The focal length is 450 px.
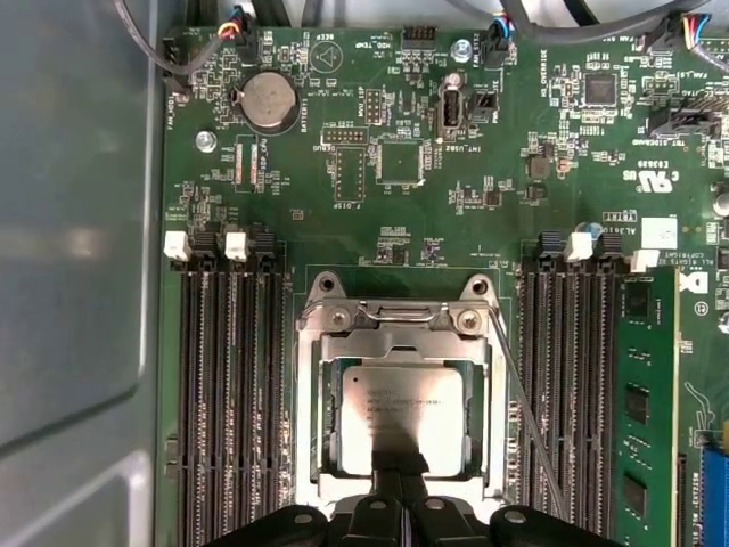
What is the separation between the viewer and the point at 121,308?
5.78 inches

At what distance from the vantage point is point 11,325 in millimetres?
102

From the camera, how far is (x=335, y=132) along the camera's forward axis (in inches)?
6.58

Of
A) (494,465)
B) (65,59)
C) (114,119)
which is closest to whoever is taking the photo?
(65,59)

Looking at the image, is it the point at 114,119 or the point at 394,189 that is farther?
the point at 394,189

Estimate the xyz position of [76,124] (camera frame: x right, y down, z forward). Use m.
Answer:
(-0.080, -0.043, 0.123)

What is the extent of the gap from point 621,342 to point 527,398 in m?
0.04

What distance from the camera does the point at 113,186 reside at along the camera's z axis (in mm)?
141

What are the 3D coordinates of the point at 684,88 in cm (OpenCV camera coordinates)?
(11.9, -7.1, 16.6)

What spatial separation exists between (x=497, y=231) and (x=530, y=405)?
0.06 meters

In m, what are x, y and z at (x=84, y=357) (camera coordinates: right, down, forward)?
(-0.081, 0.022, 0.129)

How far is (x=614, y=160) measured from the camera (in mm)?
165

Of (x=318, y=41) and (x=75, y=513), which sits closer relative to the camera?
(x=75, y=513)

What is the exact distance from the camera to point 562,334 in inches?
6.37

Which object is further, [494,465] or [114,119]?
[494,465]

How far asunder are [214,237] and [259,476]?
3.48 inches

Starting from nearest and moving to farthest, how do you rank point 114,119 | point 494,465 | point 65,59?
point 65,59 < point 114,119 < point 494,465

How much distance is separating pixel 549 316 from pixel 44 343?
0.16m

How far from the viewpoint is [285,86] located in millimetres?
162

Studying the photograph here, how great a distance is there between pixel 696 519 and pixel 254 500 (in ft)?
0.53

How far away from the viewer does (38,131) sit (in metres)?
0.11

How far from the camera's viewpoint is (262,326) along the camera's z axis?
16.4 centimetres

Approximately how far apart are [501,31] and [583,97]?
4.3 cm
